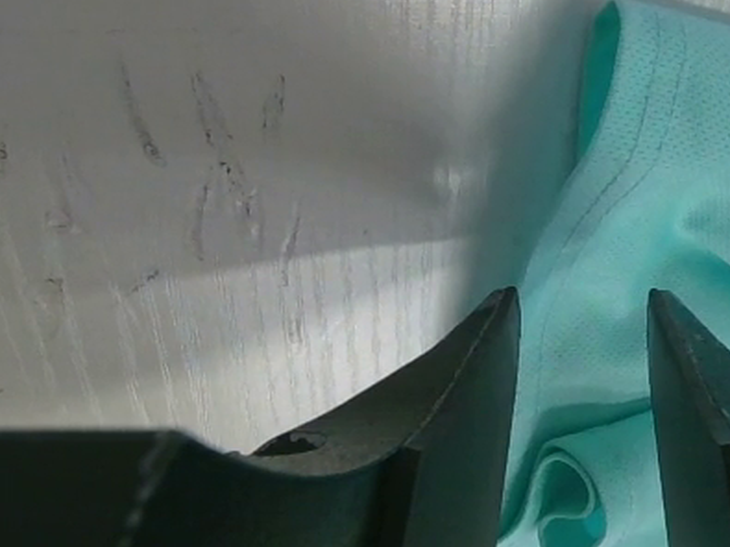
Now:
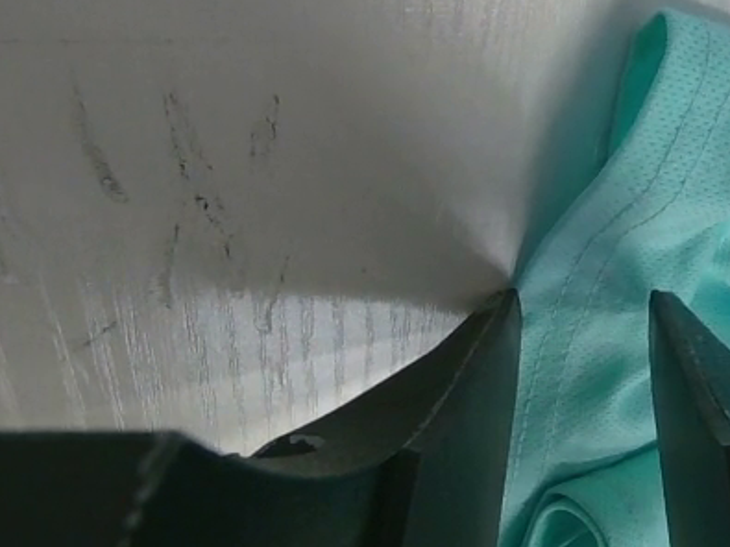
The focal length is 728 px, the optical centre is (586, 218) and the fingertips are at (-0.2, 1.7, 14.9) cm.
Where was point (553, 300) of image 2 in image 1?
[547, 273]
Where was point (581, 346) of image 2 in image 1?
[573, 307]
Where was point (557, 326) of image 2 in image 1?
[551, 295]
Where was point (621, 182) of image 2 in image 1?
[606, 154]
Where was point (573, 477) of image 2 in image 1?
[569, 432]
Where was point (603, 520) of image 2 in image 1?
[596, 471]
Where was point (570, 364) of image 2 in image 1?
[563, 325]
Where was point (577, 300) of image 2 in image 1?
[569, 268]
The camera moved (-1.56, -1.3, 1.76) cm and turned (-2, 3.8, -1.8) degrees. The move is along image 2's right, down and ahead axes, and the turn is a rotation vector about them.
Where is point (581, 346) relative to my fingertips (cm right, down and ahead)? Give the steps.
Same point in image 1: (573, 307)
Lens distortion: small
Corrected for the turn = (573, 307) rotated by (2, -3.8, 1.8) degrees = (522, 280)
Disparity in y = 280 - 346 = -66 px
Pixels from centre = 280 - 218 = 62 px
Depth = (focal length * move down - pixels from centre * move ahead) / disparity = (728 * (-1.3) - 62 * 1.76) / (-66) = (-946.4 - 109.12) / (-66) = -1055.52 / (-66) = 16.0 cm
Right of the camera = (x - centre x) * depth / focal length = (581 - 586) * 16.0 / 728 = -0.1 cm
Down from the camera = (y - centre y) * depth / focal length = (346 - 218) * 16.0 / 728 = 2.8 cm
From the fingertips = (right, down, depth) - fingertips = (-0.1, 2.8, 16.0) - (-0.2, 1.7, 14.9) = (0.1, 1.1, 1.1) cm
Between the fingers? maybe
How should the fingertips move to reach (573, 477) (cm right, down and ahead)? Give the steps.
Same point in image 1: (569, 432)
Lens distortion: small
Corrected for the turn = (569, 432) rotated by (2, -3.8, 1.8) degrees = (515, 404)
Disparity in y = 404 - 477 = -73 px
Pixels from centre = 404 - 218 = 186 px
Depth = (focal length * move down - pixels from centre * move ahead) / disparity = (728 * (-1.3) - 186 * 1.76) / (-73) = (-946.4 - 327.36) / (-73) = -1273.76 / (-73) = 17.4 cm
Right of the camera = (x - centre x) * depth / focal length = (573 - 586) * 17.4 / 728 = -0.3 cm
Down from the camera = (y - centre y) * depth / focal length = (477 - 218) * 17.4 / 728 = 6.2 cm
From the fingertips = (right, down, depth) - fingertips = (-0.3, 6.2, 17.4) - (-0.2, 1.7, 14.9) = (-0.1, 4.5, 2.5) cm
Between the fingers? no
